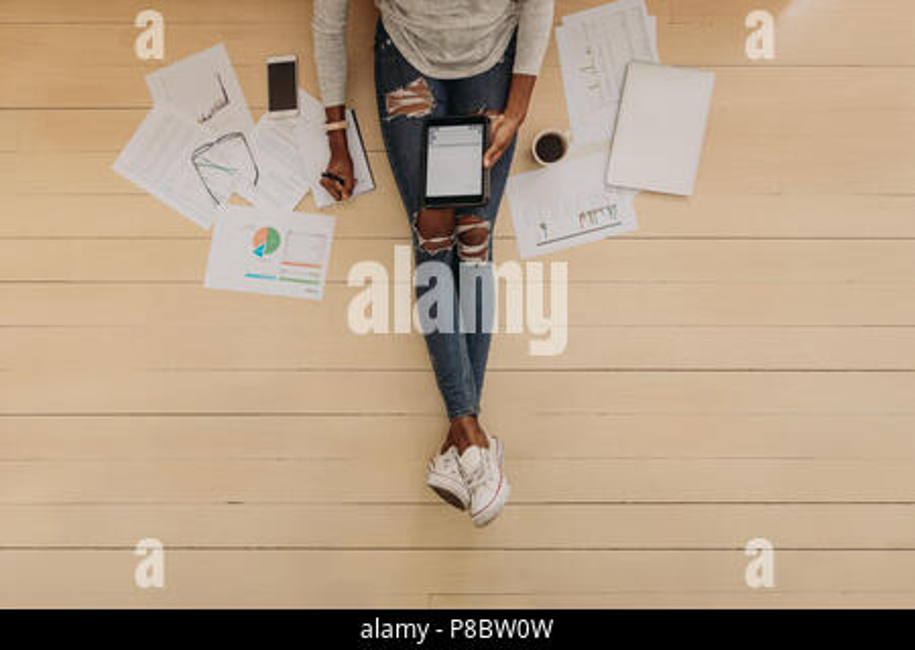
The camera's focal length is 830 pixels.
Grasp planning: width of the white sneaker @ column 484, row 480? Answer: It's about 0.10 meters across.
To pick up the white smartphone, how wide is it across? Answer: Just about 0.08 meters.
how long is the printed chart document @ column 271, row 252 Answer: 0.29 meters, roughly.
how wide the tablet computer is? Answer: My estimate is 0.14 meters.
